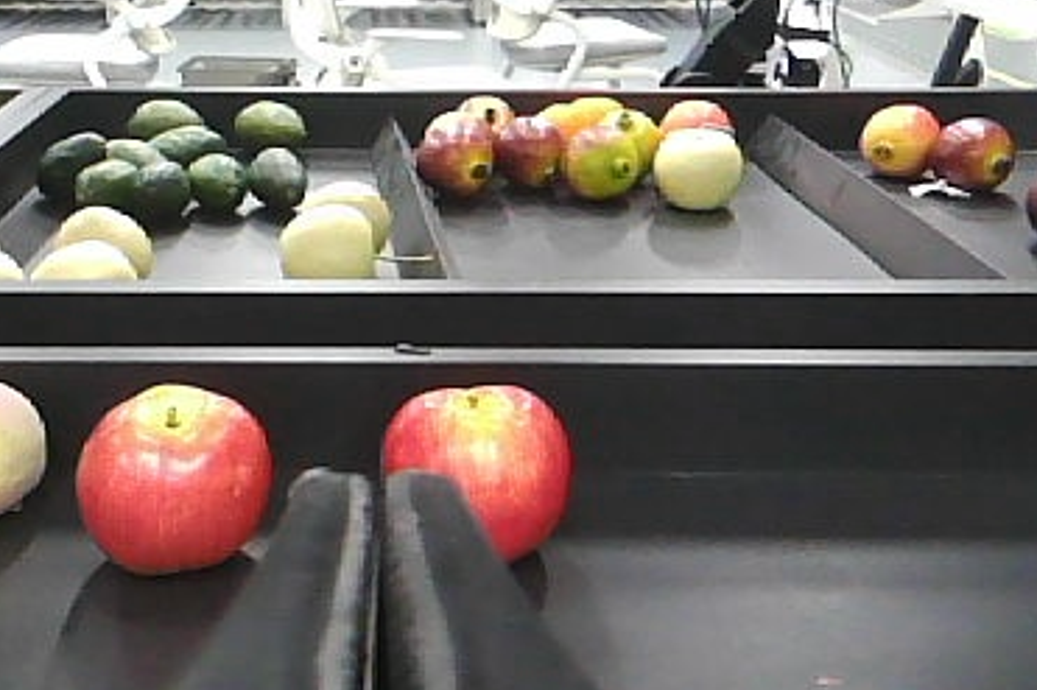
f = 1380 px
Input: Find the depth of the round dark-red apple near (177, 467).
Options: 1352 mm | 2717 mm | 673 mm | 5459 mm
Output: 673 mm
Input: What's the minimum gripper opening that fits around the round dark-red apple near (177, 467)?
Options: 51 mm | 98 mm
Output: 98 mm
